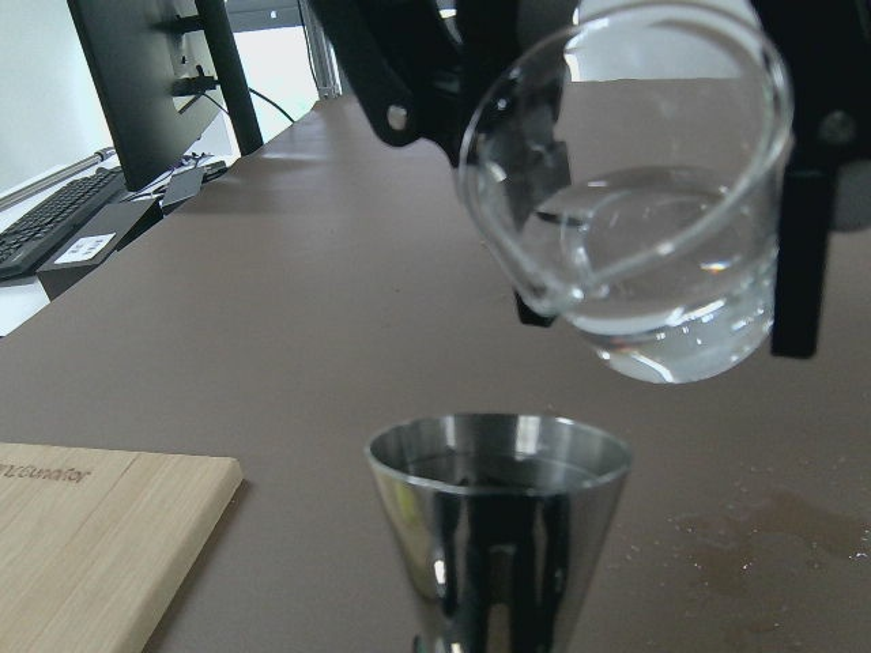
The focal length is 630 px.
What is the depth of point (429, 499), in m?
0.098
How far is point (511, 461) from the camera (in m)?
0.133
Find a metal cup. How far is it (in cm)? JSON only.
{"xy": [500, 502], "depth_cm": 9.4}
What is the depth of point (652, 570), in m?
0.294
